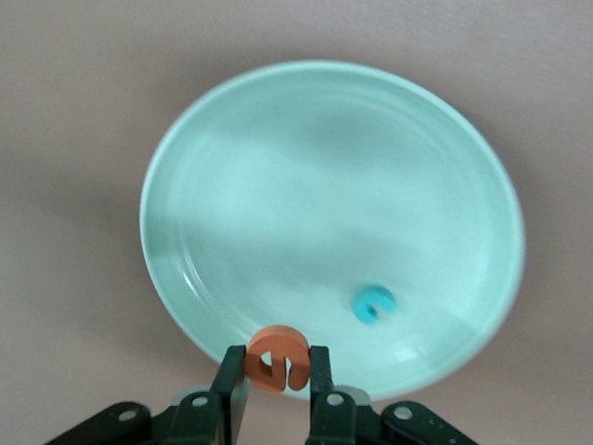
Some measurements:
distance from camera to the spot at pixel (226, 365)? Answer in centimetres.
14.4 centimetres
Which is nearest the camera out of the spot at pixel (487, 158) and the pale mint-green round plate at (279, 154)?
the spot at pixel (487, 158)
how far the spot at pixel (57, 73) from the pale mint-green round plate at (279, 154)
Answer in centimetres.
12.9 centimetres
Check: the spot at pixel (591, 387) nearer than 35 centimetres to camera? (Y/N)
Y
